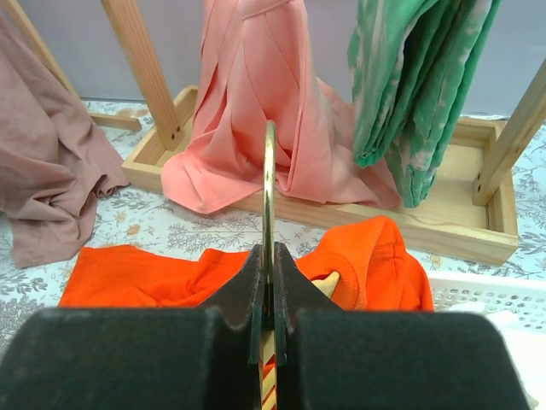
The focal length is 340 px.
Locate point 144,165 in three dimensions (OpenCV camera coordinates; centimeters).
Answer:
(-20.5, -6.9, 53.2)

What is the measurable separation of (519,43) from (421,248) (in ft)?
1.230

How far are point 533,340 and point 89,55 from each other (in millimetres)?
889

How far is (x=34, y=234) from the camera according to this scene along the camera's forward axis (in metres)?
0.519

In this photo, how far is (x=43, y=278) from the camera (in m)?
0.481

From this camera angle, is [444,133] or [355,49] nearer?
[444,133]

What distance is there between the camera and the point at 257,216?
515 mm

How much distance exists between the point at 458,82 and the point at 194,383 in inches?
11.82

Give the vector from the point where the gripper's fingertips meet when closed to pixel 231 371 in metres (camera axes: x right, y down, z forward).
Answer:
(-0.005, 0.006, -0.097)

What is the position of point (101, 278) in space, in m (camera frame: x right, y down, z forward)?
(-0.240, 0.098, 0.463)

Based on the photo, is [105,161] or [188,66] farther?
[188,66]

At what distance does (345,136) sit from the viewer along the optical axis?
1.611 ft

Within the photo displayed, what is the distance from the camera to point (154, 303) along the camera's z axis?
424 millimetres

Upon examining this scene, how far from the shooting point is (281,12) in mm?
261

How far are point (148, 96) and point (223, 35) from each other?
0.539 ft

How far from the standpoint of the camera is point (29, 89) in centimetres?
60.8

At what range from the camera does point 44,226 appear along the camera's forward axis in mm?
525

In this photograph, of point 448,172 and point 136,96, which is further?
point 136,96

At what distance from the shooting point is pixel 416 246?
1.473ft

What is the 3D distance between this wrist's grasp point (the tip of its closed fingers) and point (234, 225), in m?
0.365

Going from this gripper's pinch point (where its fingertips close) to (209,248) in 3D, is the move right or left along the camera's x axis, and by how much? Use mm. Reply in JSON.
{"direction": "left", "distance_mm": 87}

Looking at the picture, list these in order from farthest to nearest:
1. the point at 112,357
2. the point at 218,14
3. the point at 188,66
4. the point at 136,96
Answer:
the point at 136,96
the point at 188,66
the point at 218,14
the point at 112,357

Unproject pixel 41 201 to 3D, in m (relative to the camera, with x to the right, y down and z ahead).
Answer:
(-0.368, -0.012, 0.526)

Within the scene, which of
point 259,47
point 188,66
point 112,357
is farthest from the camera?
point 188,66

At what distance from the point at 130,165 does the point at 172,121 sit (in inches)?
4.52

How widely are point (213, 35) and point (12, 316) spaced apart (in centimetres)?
47.5

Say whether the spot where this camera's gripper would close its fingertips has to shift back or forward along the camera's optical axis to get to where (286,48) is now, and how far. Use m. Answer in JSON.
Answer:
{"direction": "forward", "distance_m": 0.138}
